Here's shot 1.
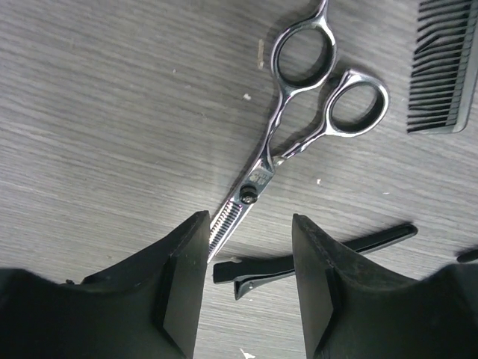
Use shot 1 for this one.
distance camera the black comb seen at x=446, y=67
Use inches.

4.9 inches

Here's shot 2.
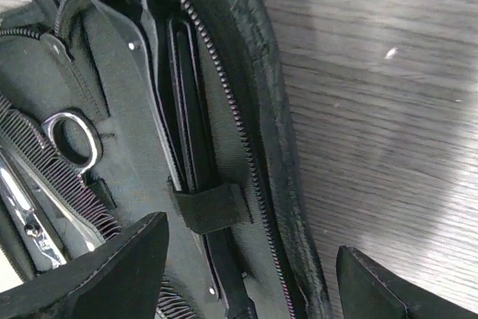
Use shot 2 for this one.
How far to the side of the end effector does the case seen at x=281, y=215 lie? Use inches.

0.4 inches to the right

